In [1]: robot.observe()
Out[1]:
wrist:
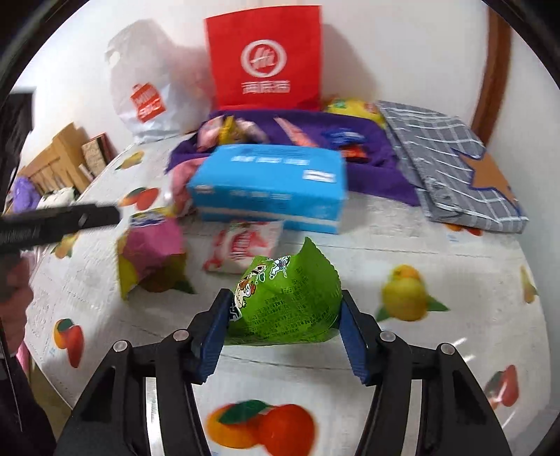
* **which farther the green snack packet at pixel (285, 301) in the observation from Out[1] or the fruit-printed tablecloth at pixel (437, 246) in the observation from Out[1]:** The fruit-printed tablecloth.
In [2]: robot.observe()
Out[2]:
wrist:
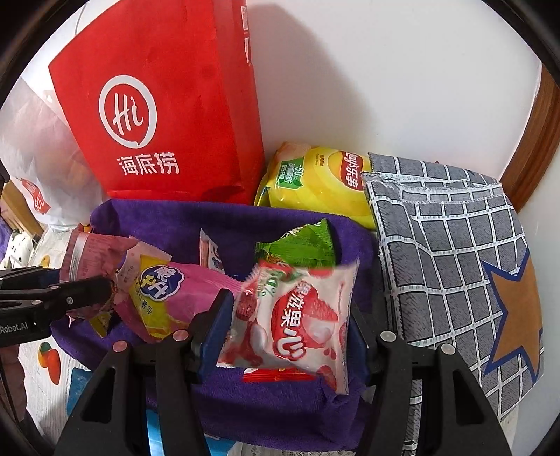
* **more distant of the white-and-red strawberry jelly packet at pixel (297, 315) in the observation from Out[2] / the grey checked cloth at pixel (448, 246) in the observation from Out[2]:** The grey checked cloth.
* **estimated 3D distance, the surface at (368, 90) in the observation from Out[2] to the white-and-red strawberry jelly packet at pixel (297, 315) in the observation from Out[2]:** 0.263 meters.
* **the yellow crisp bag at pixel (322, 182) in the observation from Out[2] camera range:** 0.229 meters.
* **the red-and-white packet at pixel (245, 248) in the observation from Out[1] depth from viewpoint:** 0.196 meters.
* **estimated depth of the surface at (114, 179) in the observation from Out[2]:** 0.213 meters.
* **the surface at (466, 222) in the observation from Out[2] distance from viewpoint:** 0.194 meters.
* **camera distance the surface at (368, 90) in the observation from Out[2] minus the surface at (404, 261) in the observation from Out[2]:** 0.054 meters.
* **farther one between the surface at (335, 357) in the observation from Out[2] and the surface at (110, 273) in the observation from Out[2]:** The surface at (110, 273) in the observation from Out[2].
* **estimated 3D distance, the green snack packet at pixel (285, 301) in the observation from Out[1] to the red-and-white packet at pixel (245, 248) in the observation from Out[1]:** 0.116 meters.
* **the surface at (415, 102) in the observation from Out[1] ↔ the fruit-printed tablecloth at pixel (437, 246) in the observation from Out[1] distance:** 0.439 meters.
